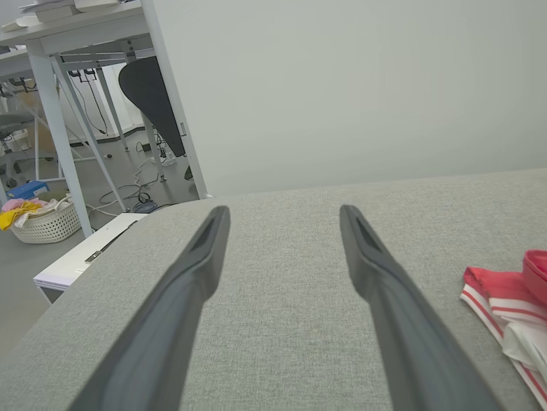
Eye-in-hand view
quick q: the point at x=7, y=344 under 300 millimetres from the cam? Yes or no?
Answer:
No
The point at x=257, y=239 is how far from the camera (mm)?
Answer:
375
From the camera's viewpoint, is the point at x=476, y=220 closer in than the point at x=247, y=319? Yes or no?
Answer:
No
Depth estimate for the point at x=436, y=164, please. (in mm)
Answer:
686
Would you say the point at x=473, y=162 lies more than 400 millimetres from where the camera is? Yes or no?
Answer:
Yes
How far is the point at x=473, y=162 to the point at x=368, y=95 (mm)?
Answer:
317
